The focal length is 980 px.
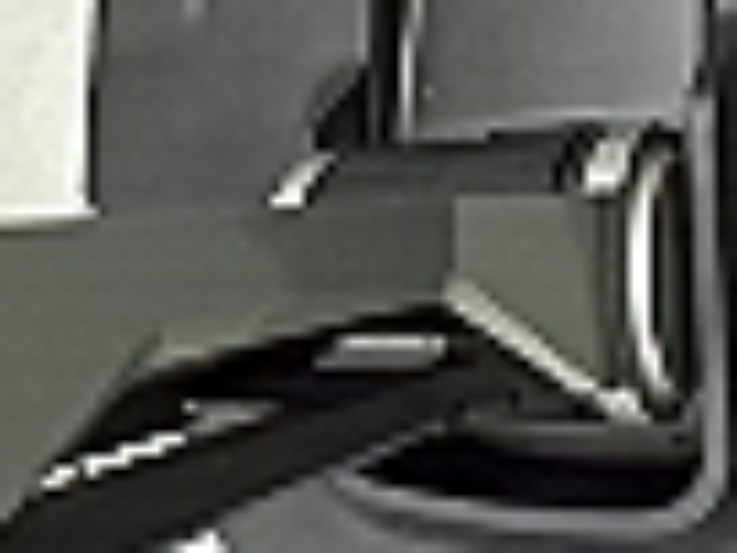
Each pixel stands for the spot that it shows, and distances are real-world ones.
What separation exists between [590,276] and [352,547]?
250mm

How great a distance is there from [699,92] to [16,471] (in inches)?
11.28

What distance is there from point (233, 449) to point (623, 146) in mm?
190

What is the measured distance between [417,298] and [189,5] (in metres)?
0.397

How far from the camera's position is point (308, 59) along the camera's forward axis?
561 millimetres

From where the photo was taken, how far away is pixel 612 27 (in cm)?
47.1

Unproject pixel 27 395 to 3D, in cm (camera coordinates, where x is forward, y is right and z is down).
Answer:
(18.9, -5.9, 2.1)

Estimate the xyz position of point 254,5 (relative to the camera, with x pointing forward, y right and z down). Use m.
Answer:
(0.590, -0.066, -0.162)

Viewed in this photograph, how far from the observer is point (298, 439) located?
257 millimetres

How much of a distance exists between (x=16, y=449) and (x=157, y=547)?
4.8 centimetres

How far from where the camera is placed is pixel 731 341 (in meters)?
0.390

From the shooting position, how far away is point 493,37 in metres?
0.523

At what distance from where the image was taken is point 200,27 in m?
0.617

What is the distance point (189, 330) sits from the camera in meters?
0.220

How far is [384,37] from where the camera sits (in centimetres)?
54.1

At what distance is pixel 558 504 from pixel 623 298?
0.116 meters

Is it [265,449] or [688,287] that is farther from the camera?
[688,287]

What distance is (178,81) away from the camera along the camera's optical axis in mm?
626

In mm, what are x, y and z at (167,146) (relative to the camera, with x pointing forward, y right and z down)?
(632, -121, -82)
